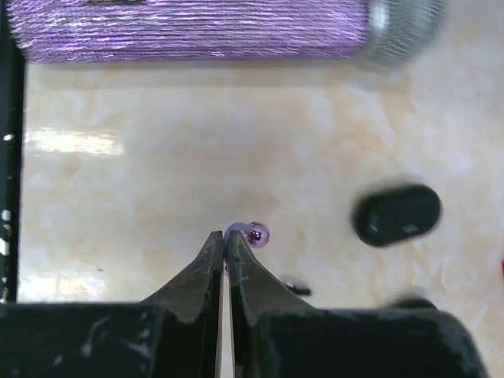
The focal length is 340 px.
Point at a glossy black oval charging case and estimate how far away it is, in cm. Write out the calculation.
Location: (397, 214)
Endpoints: (354, 227), (440, 202)
Apparent size = sqrt((440 - 354)^2 + (227 - 202)^2) = 90 px
True size ≈ 6.4 cm
Depth = focal length * true size / apparent size = 340 * 6.4 / 90 = 24.2 cm
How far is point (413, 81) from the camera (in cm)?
25.0
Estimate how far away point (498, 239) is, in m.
0.28
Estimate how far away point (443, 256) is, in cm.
27.3
